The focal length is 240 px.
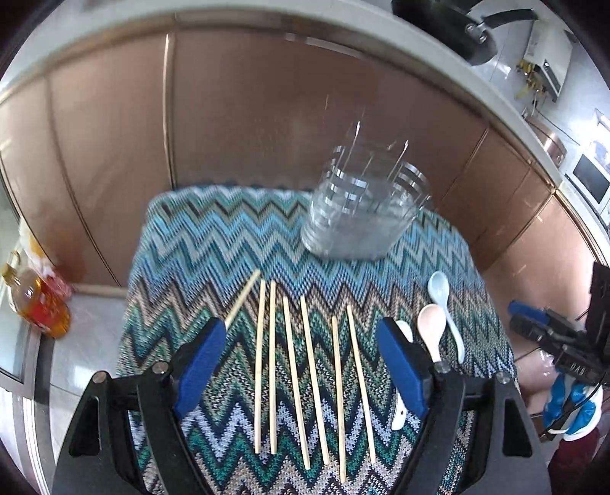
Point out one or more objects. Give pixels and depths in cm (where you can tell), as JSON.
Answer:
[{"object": "zigzag-patterned cloth", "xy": [228, 236], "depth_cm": 30.1}, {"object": "oil bottle", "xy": [34, 300]}, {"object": "pan", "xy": [457, 27]}, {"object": "wire rack", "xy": [362, 213]}]

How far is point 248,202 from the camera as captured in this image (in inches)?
13.83

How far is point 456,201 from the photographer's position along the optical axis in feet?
1.566

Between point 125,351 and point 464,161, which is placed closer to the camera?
point 125,351

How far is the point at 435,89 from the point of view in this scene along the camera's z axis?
262mm

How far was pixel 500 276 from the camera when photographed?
74.0cm

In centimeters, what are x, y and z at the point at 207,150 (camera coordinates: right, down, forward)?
(-15.2, -16.9, 32.6)

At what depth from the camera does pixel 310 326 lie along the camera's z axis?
9.92 inches

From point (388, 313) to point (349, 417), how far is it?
14.2cm

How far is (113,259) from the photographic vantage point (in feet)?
1.561

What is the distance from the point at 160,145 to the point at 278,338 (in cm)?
33.9

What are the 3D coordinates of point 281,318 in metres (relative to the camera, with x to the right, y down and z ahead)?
(-0.022, 0.068, 0.249)

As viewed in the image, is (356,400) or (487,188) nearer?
(356,400)

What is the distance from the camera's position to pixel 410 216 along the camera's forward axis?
0.293 m

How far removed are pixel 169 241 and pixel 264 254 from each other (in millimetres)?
127

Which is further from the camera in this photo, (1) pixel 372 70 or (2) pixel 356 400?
(1) pixel 372 70

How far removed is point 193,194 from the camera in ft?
1.105

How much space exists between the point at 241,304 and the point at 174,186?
26.6 centimetres
